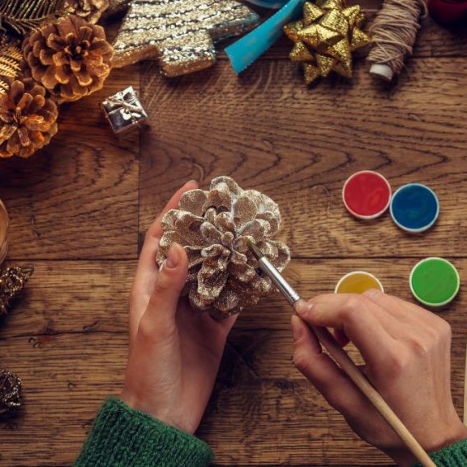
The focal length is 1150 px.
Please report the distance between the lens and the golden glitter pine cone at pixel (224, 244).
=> ~0.615 m
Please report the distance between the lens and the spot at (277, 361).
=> ~0.699 m
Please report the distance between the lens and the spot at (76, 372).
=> ~0.704 m
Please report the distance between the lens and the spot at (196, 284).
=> ~0.627 m
